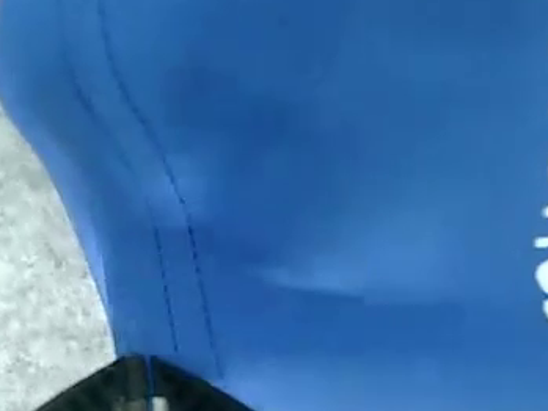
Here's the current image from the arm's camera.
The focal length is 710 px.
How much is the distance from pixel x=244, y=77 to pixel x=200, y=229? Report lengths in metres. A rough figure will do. 0.03 metres.
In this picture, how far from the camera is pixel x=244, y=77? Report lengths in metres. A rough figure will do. 0.12 metres.
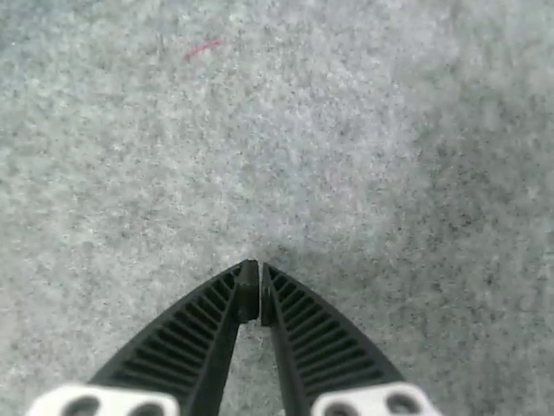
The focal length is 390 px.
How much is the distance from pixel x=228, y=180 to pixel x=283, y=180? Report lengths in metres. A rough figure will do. 0.02 metres.
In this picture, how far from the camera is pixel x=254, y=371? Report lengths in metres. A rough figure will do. 0.13 metres.
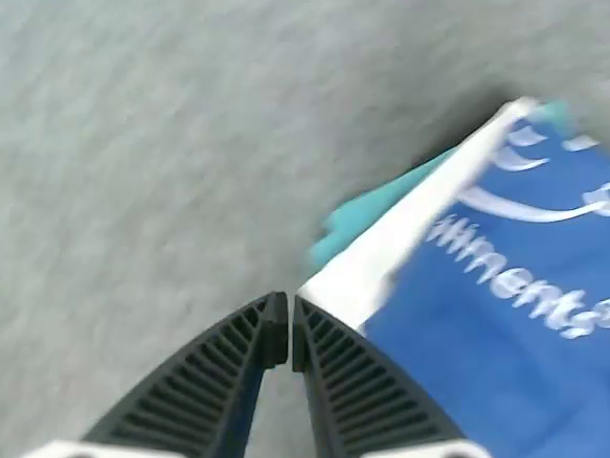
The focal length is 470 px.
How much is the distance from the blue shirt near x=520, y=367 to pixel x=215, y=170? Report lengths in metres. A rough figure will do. 0.22 metres.
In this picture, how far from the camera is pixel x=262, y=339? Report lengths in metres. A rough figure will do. 0.12 metres.
